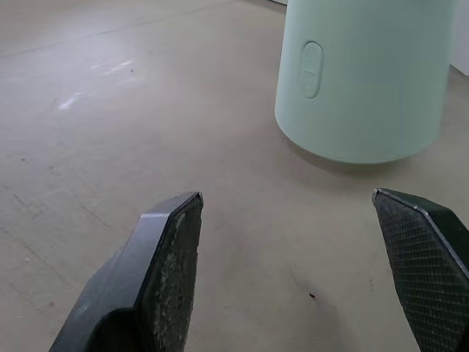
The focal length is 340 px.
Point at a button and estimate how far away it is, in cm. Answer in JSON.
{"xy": [312, 54], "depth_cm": 13.7}
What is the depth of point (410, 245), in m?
0.082
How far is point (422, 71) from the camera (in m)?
0.135
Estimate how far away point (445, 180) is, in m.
0.164
